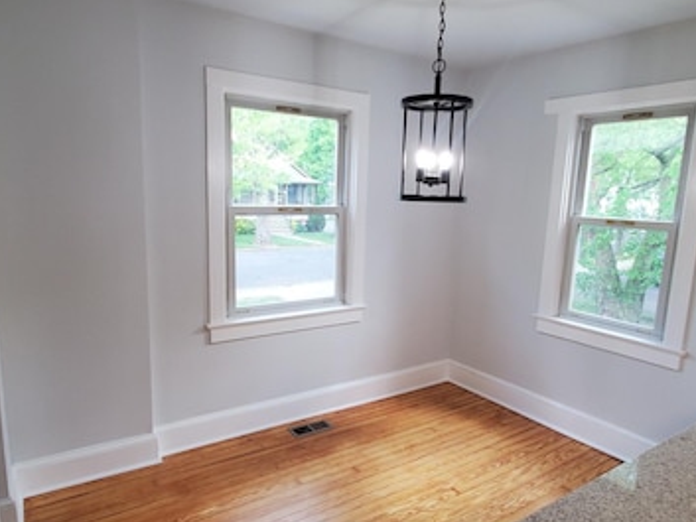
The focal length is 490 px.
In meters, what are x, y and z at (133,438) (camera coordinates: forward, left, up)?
(2.70, 1.18, -0.98)

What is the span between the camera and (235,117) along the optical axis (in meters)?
2.96

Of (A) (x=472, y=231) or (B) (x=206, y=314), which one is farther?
(A) (x=472, y=231)

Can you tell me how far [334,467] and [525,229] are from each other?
6.69 feet

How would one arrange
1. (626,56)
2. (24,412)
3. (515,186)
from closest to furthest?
(24,412) → (626,56) → (515,186)

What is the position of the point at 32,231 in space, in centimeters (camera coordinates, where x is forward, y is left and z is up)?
(233, 147, 13)

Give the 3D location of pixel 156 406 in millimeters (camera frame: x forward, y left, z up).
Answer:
(2816, 1093, -842)

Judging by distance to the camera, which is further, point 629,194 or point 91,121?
point 629,194

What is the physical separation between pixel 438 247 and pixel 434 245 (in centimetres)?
5

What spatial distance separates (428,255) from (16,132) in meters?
2.74

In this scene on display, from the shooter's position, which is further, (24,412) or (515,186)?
(515,186)

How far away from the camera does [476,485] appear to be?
2.64m

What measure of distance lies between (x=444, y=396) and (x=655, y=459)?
2.58 m

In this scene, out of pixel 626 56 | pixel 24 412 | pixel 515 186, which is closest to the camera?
pixel 24 412

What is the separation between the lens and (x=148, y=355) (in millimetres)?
2707

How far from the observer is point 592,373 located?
10.1 ft

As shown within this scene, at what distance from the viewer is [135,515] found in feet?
7.66

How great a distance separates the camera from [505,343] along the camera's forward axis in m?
3.64

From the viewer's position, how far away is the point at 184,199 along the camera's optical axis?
9.06 ft

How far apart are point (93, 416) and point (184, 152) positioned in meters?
1.49

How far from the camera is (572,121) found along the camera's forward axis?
3129 millimetres

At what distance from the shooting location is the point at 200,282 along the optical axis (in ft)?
9.42

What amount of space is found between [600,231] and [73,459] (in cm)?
333
